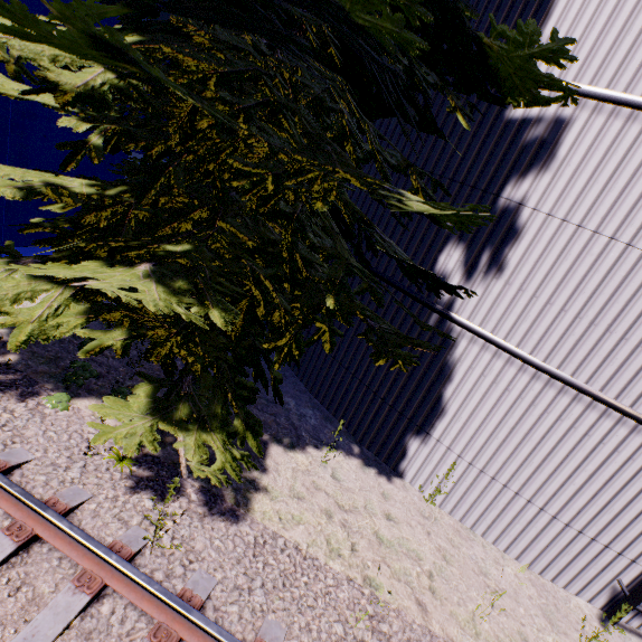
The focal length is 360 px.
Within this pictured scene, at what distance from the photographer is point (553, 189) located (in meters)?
4.51

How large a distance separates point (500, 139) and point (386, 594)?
5929mm

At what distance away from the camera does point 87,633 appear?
2.73 meters

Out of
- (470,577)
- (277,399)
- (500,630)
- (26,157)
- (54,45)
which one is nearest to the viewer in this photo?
(54,45)

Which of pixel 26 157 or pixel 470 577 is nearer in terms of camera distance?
pixel 470 577

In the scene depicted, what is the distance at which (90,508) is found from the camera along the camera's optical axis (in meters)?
3.53

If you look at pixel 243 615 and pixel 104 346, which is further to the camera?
pixel 104 346

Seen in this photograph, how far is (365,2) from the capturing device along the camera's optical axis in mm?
3168

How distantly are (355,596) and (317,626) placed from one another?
2.15 feet

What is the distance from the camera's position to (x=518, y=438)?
4971mm

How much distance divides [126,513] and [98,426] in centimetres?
95

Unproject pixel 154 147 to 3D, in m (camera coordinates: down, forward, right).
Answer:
(-2.25, 4.80, -2.15)

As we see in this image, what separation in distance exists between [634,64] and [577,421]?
13.9 feet

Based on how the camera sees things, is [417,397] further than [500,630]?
Yes

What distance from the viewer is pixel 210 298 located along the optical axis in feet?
13.0

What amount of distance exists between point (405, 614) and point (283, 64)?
701cm

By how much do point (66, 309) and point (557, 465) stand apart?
687 cm

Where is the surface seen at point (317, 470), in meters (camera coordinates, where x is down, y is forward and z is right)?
(2.28, 5.38, -0.05)

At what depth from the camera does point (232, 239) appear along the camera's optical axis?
512 centimetres

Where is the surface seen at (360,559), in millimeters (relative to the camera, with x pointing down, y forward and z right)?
(2944, 4291, 494)

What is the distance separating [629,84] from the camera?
4.04 meters

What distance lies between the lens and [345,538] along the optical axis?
448cm

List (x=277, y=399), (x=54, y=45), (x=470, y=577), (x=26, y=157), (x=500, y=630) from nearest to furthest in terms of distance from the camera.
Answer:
(x=54, y=45), (x=500, y=630), (x=470, y=577), (x=277, y=399), (x=26, y=157)
